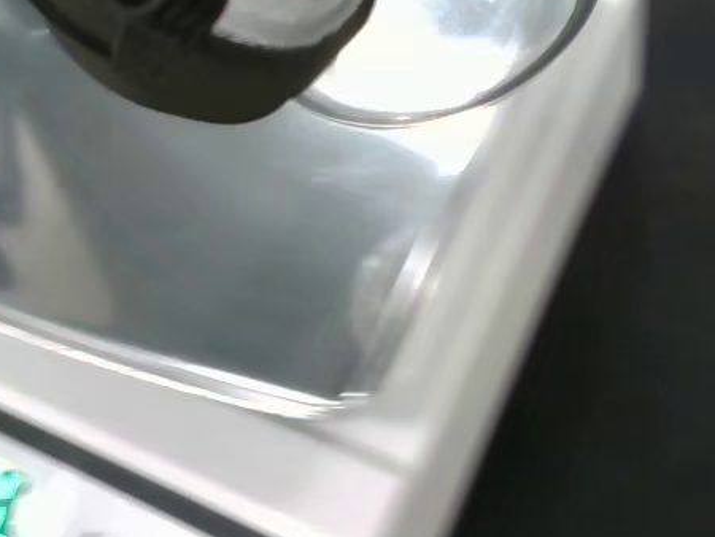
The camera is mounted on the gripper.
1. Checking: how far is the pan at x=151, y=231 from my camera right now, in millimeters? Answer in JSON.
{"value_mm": 247}
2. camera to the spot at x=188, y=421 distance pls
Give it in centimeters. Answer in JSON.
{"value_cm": 21.0}
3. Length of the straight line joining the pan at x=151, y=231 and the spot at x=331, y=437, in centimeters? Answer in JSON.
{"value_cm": 7.8}
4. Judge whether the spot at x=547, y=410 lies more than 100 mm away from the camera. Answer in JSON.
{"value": true}
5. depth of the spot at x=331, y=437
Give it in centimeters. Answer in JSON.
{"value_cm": 20.4}
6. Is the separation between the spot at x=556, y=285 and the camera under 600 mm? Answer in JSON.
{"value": true}
